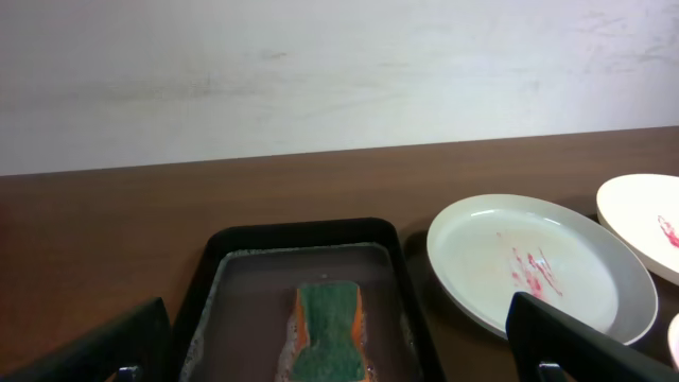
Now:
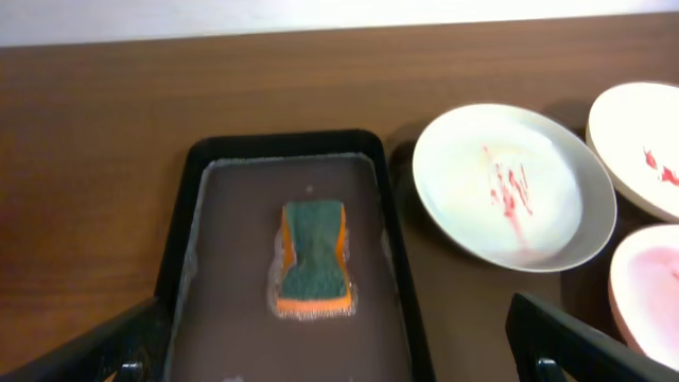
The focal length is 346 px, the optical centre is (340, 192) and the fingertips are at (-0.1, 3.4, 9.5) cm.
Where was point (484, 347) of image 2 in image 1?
out of view
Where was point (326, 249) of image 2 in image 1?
[342, 328]
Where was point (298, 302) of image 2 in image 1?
out of view
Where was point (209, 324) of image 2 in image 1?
out of view
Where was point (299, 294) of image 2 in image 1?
[311, 375]
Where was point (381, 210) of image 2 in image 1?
[398, 294]
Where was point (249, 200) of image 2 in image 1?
[263, 286]
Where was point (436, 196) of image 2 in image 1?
[455, 279]
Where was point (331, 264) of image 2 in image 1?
[347, 344]
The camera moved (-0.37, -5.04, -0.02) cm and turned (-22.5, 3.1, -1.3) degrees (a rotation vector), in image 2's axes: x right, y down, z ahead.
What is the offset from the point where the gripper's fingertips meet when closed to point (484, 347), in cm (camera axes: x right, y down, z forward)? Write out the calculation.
Same point in image 1: out of view, so can't triangulate
Depth ≈ 25.9 cm
Right of the camera ≈ 10.9 cm
Down from the camera ≈ 11.8 cm
Offset = (right, down, depth) − fingertips = (10.9, 11.8, 25.9) − (-0.1, 3.4, 9.5) = (11.0, 8.4, 16.4) cm
Is that point where the fingertips would close? no
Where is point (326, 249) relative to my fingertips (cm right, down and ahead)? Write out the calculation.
Same point in image 1: (342, 328)
Lens distortion: small
Without the rotation = (342, 328) rotated by (22.5, -3.1, 1.3) degrees = (322, 186)
Parallax in y = 186 − 249 = -63 px
Pixels from centre = 186 − 192 = -6 px
Depth = (focal length × move down − pixels from centre × move ahead) ÷ parallax = (346 × (-5.04) − (-6) × (-0.02)) ÷ (-63) = (-1743.84 − 0.12) ÷ (-63) = -1743.96 ÷ (-63) = 27.7 cm
Right of the camera = (x − centre x) × depth ÷ focal length = (326 − 340) × 27.7 ÷ 346 = -1.1 cm
Down from the camera = (y − centre y) × depth ÷ focal length = (249 − 192) × 27.7 ÷ 346 = 4.6 cm
Offset = (right, down, depth) − fingertips = (-1.1, 4.6, 27.7) − (-0.1, 3.4, 9.5) = (-1.0, 1.2, 18.2) cm
Is that point where the fingertips would close? no
